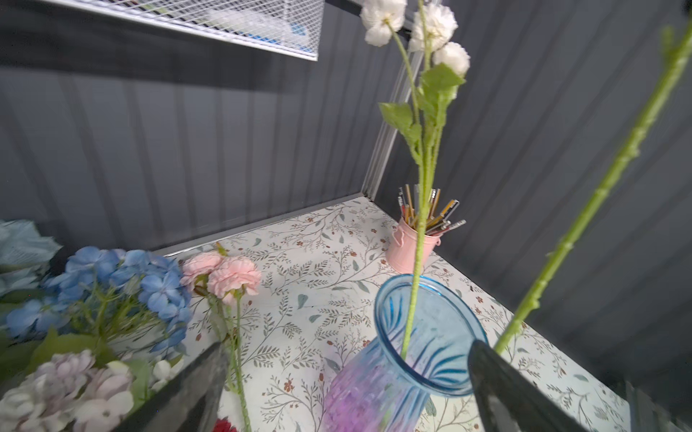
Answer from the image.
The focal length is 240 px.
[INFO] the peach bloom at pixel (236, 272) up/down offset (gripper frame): 15.1 cm down
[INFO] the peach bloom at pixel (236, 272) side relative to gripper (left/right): left
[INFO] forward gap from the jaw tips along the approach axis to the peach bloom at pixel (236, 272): 23.7 cm
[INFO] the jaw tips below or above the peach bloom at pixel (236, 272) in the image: below
